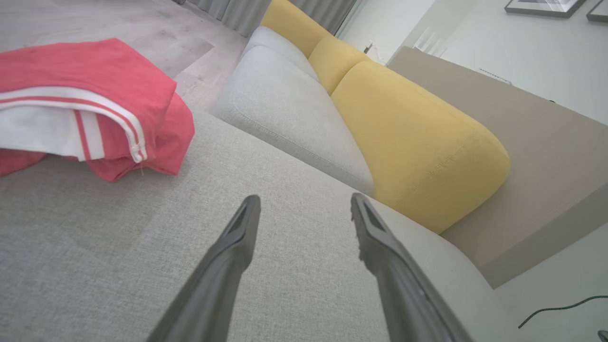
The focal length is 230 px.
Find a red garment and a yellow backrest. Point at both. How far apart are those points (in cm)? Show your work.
Red garment: at (93, 108), depth ≈ 15.5 cm
Yellow backrest: at (435, 157), depth ≈ 70.9 cm
Difference in the image plane ≈ 55.2 cm
Depth difference = 70.9 − 15.5 = 55.4 cm
Distance = √(difference in the image plane² + depth difference²) = √(55.2² + 55.4²) = 78.2 cm
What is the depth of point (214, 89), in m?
1.407
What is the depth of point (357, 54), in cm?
163.5
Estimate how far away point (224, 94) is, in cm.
67.4
